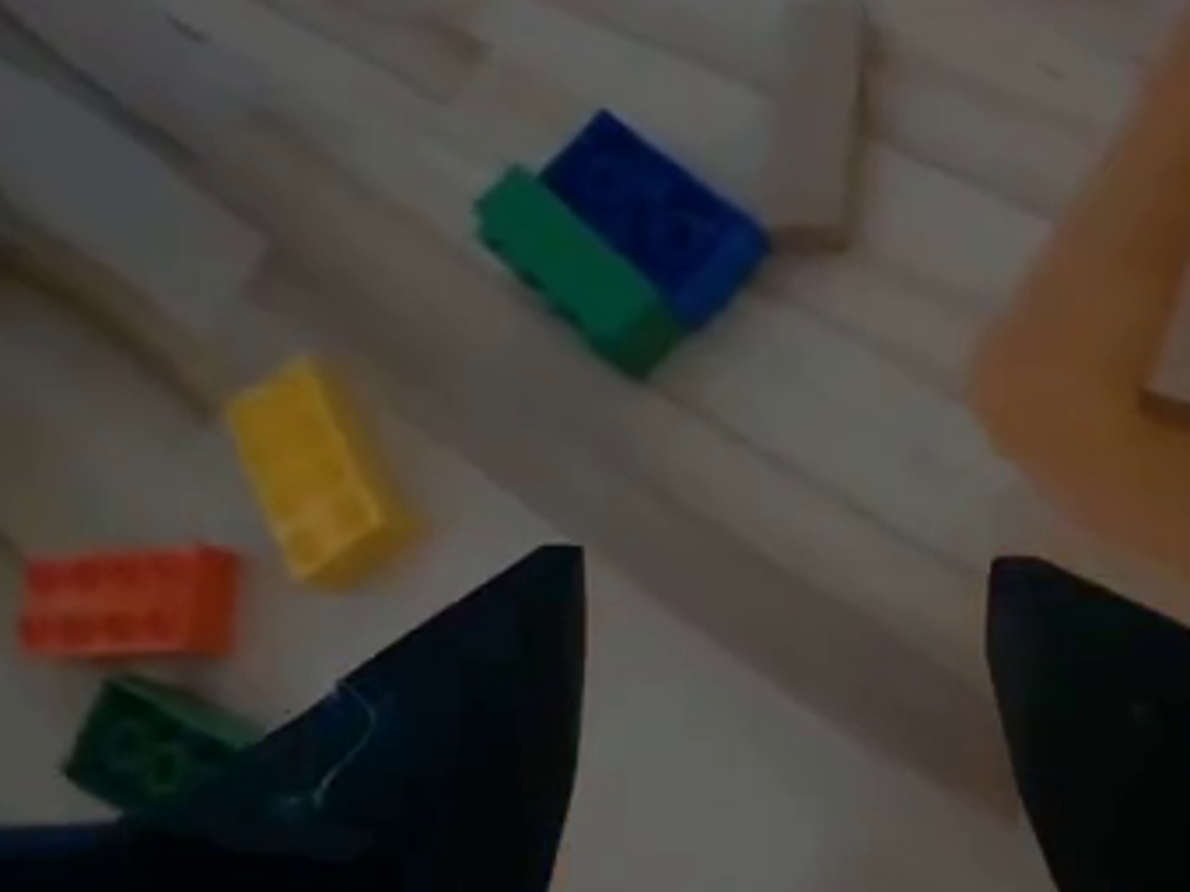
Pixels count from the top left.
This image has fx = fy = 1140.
<question>An arrow in the image starts at the green block located at column 586, row 281 and ends at the yellow brick located at column 320, row 484. Ignoring vertical movement, which way does it point, left or right?
(A) right
(B) left</question>
<answer>(B) left</answer>
<question>Shifting the yellow brick located at column 320, row 484 which way, right or left in the camera view, would widen the horizontal gap between it and the green block located at column 586, row 281?
(A) right
(B) left</question>
<answer>(B) left</answer>
